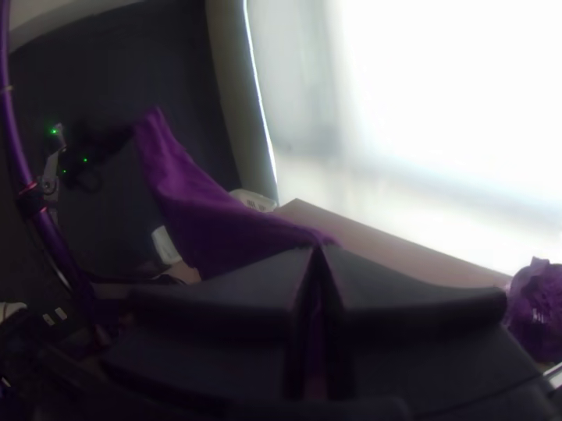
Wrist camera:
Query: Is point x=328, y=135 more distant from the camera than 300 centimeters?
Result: No.
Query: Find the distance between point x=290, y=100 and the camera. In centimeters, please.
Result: 120.2 centimeters.
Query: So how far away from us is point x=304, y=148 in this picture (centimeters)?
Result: 126.8 centimeters.
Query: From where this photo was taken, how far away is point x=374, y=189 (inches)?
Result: 40.0 inches.
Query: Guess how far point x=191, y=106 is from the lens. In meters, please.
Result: 1.720 meters.
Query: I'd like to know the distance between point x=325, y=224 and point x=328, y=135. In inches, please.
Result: 15.3 inches.
